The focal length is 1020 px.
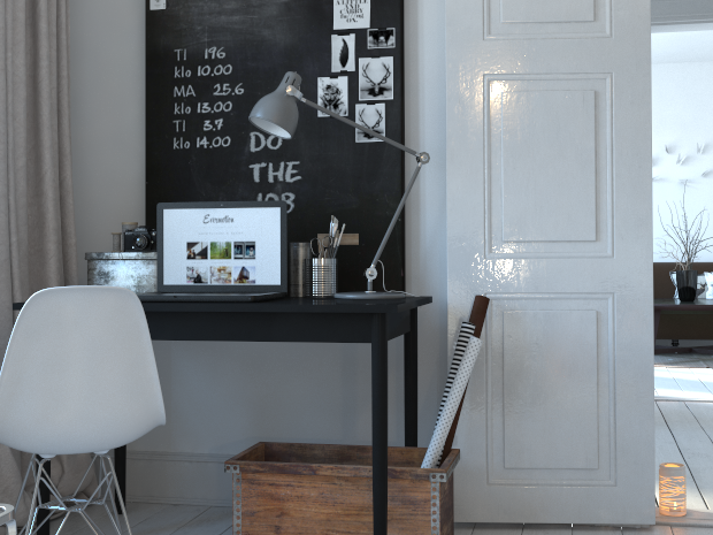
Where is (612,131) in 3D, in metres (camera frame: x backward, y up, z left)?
(-3.31, 0.44, -0.83)

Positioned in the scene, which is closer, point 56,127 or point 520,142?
point 520,142

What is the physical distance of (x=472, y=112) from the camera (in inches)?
131

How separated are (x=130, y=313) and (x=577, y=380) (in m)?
1.54

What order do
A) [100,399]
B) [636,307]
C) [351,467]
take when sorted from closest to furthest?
1. [100,399]
2. [351,467]
3. [636,307]

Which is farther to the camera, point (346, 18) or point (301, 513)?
point (346, 18)

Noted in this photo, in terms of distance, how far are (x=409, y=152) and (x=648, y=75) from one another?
812 mm

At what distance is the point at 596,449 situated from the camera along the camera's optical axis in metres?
3.32

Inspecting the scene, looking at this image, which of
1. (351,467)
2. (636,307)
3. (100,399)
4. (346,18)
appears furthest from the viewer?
(346,18)

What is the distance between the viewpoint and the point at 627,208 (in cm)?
331

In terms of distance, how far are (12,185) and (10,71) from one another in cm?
38

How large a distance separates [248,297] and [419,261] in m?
0.81

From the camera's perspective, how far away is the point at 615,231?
10.9 ft

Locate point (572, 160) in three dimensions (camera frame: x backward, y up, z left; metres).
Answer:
(-3.32, 0.35, -0.70)

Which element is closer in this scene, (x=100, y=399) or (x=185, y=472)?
(x=100, y=399)

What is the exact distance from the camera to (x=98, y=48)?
12.5 feet

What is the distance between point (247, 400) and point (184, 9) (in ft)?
4.70

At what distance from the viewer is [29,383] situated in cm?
243

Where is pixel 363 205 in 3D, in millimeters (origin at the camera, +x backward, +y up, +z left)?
(-3528, 215, -26)

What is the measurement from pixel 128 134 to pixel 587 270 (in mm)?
1741

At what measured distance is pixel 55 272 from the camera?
3.50 metres

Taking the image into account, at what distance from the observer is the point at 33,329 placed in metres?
2.41

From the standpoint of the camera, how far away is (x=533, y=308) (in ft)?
11.0
